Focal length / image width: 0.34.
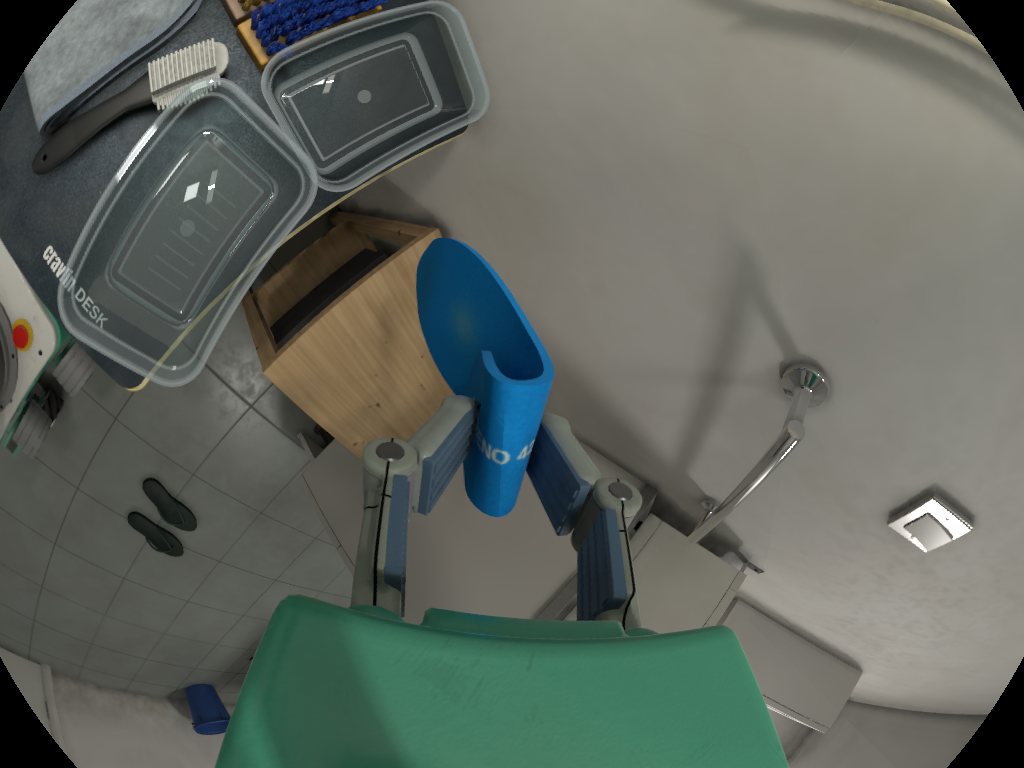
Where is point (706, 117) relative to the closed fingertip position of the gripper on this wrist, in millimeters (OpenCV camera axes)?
(129, -193, 28)

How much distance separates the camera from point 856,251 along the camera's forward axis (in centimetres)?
13.4

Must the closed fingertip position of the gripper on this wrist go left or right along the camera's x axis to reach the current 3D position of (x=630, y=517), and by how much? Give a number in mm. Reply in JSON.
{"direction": "right", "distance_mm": 38}

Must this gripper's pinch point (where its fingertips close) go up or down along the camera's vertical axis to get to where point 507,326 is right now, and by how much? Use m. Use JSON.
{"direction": "up", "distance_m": 0.047}

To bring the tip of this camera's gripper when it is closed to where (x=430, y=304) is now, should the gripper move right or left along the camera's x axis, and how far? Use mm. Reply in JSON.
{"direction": "left", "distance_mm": 50}

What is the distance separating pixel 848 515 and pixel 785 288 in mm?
313

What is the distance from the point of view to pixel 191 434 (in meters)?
0.684

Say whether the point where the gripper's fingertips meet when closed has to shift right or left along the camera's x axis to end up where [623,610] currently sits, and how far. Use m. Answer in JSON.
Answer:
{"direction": "right", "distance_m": 0.028}

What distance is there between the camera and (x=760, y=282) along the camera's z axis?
21.3cm

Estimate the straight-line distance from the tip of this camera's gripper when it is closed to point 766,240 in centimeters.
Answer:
23.0

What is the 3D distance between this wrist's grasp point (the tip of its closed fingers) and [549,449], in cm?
2.0

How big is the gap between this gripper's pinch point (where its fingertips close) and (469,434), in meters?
0.012

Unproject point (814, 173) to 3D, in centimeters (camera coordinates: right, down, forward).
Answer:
(18.2, -12.7, 12.6)

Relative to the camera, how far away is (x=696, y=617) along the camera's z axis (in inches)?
18.69

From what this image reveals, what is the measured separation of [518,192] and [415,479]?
0.337 m

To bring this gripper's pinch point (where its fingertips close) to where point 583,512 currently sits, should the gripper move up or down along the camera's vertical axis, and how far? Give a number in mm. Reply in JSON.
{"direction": "down", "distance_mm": 17}

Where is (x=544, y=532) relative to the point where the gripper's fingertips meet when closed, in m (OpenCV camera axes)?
(0.067, 0.267, 0.512)

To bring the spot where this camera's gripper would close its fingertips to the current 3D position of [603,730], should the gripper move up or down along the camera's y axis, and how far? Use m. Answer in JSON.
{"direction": "down", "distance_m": 0.018}

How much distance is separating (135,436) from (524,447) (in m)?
1.112

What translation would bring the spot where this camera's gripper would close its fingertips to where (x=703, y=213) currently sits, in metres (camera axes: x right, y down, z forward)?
(0.146, -0.149, 0.087)
